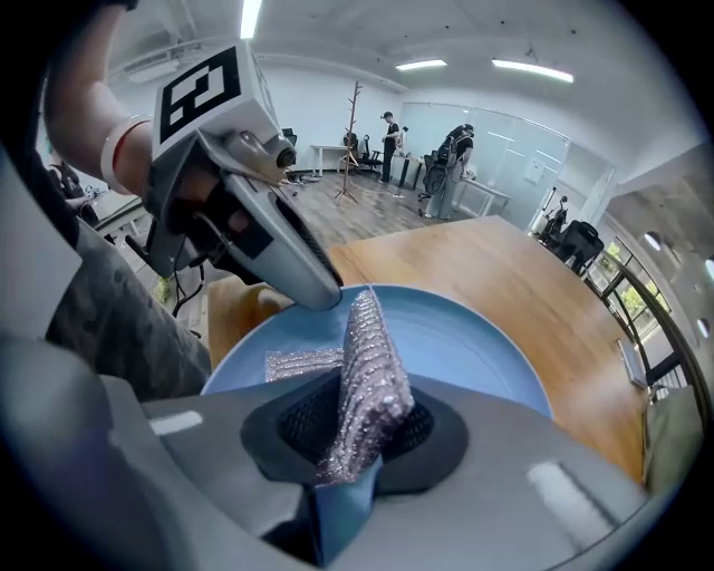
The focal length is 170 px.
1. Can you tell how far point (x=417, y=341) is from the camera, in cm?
Depth: 14.7 centimeters.
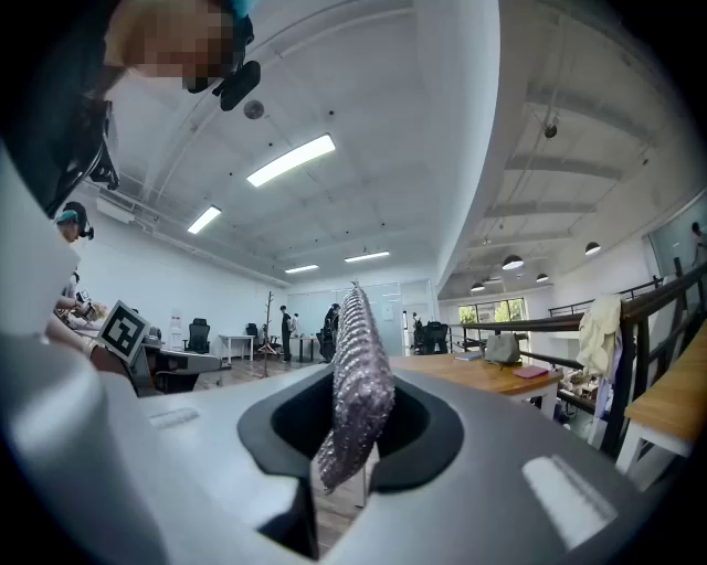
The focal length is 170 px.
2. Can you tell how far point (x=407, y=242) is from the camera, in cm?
Depth: 491.9 centimeters.
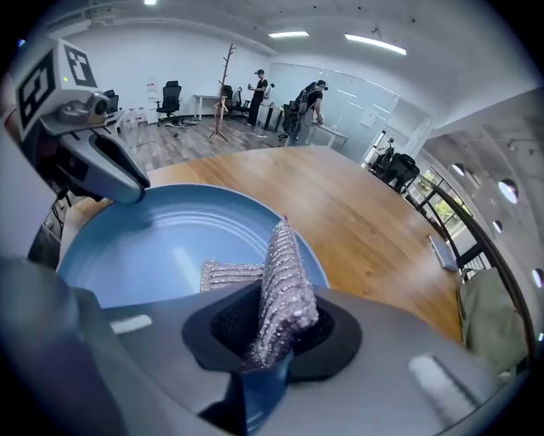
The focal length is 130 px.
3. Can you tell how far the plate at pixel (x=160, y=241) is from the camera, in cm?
Depth: 11.7 centimeters.
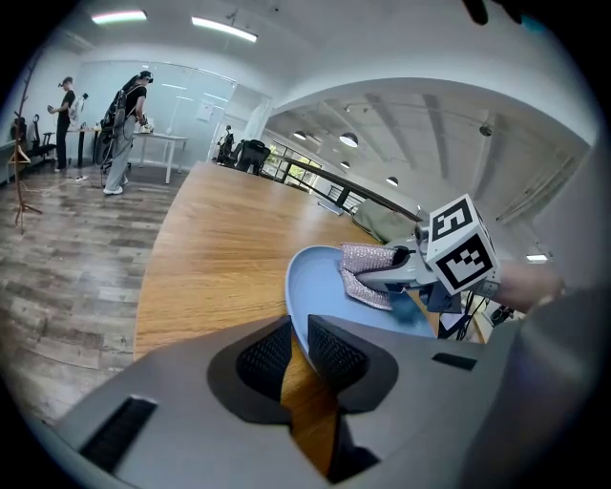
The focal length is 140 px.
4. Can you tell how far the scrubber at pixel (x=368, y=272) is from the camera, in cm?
Depth: 21.2 centimeters.
